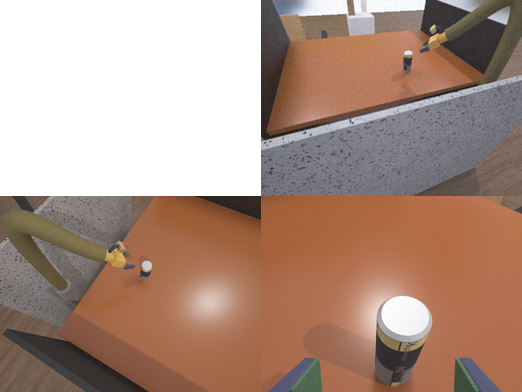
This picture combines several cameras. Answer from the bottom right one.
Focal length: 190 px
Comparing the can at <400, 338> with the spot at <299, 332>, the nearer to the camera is the can at <400, 338>.
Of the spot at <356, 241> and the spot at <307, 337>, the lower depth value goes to the spot at <307, 337>.
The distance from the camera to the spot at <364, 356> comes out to 28.8 cm.
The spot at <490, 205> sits 70.3 cm from the camera.
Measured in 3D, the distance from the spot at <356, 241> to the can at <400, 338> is 37.3 cm.
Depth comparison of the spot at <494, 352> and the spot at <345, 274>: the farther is the spot at <345, 274>.
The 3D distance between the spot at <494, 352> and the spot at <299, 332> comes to 31.4 cm.
